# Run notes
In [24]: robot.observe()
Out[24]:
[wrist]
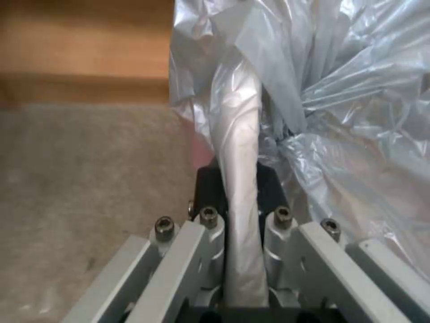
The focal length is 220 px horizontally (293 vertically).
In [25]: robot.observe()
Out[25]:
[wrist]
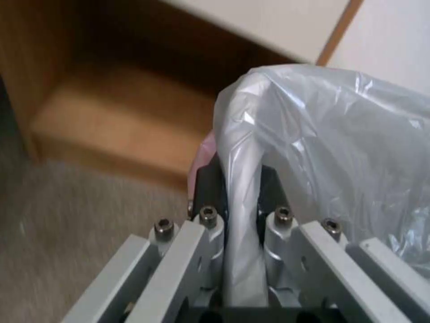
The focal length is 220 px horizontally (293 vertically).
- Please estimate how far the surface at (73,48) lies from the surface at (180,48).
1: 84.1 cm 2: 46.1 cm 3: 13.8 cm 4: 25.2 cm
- 4: 25.2 cm
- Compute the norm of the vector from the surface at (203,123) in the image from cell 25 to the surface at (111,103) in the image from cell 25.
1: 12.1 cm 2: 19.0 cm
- 2: 19.0 cm
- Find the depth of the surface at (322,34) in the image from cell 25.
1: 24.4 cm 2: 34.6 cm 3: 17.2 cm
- 1: 24.4 cm
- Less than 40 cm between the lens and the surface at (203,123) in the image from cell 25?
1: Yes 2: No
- 2: No
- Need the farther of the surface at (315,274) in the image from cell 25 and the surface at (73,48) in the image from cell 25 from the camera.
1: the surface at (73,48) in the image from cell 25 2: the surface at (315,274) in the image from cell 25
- 1: the surface at (73,48) in the image from cell 25
